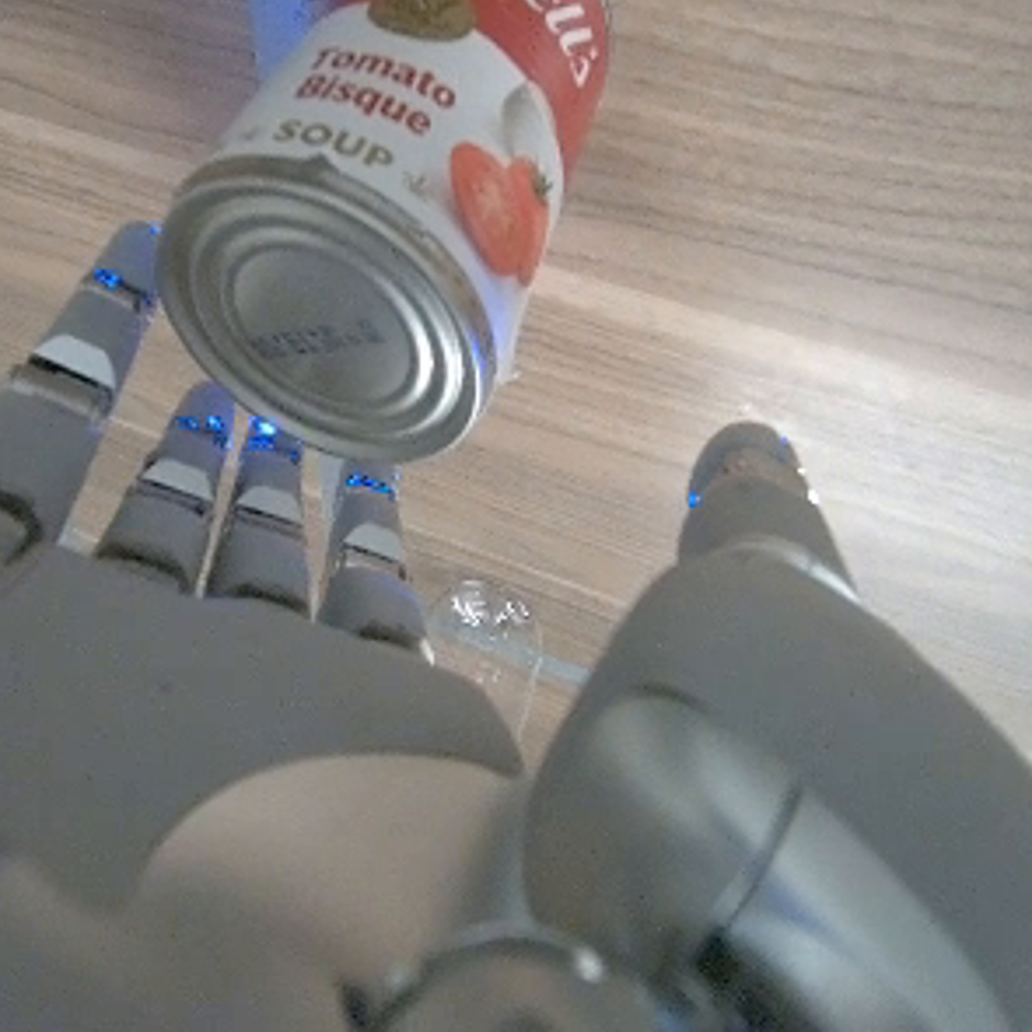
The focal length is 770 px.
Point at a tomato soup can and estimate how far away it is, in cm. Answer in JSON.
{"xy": [365, 211], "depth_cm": 11.5}
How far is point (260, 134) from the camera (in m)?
0.122
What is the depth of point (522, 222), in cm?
13.5
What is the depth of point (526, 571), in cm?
37.8
